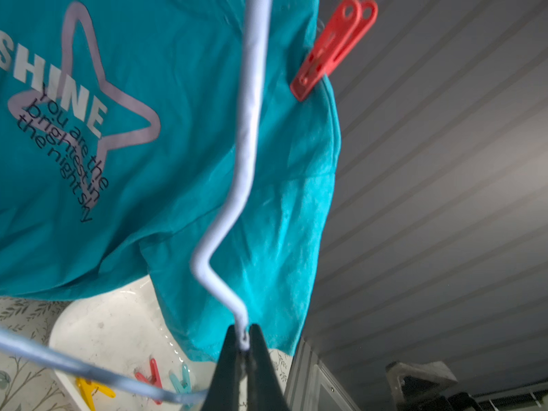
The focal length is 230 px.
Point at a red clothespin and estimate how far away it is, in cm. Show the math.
Pixel: (348, 26)
Edges: (318, 37), (344, 57)
Size in the image = √((344 - 318)² + (57 - 37)²) = 33 px
Real size ≈ 1.7 cm
Distance = focal length × real size / size in the image = 230 × 1.7 / 33 = 11.8 cm
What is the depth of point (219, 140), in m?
0.181
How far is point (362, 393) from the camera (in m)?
0.624
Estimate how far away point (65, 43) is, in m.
0.221
